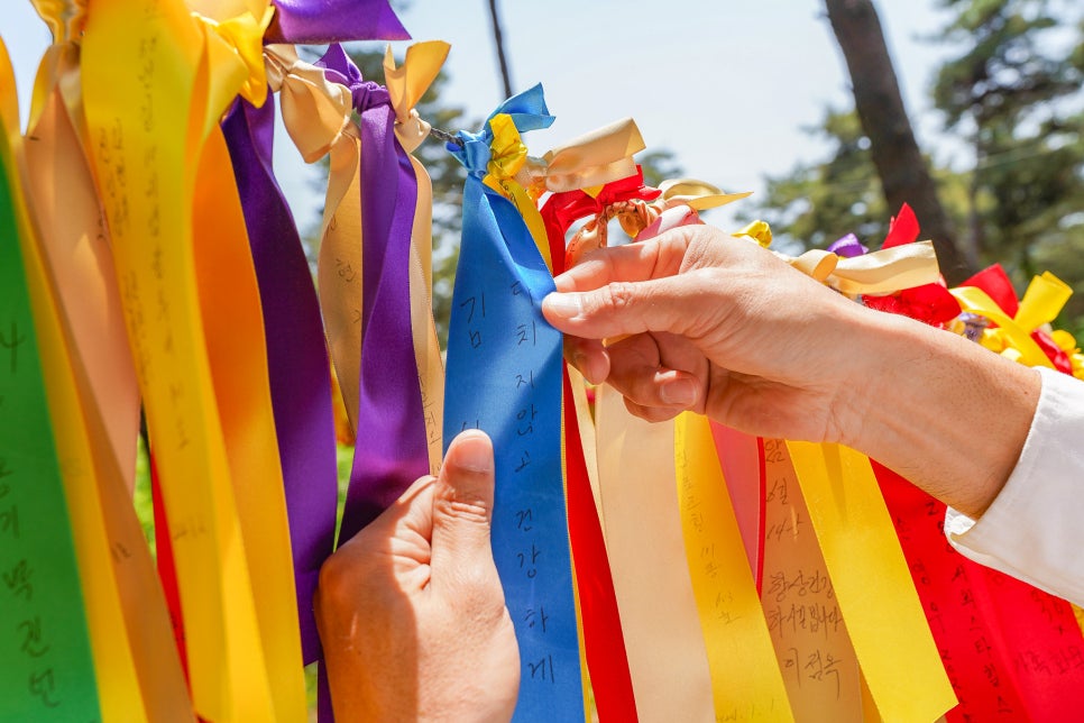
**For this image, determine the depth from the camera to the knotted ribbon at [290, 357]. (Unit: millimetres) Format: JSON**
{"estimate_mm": 554}

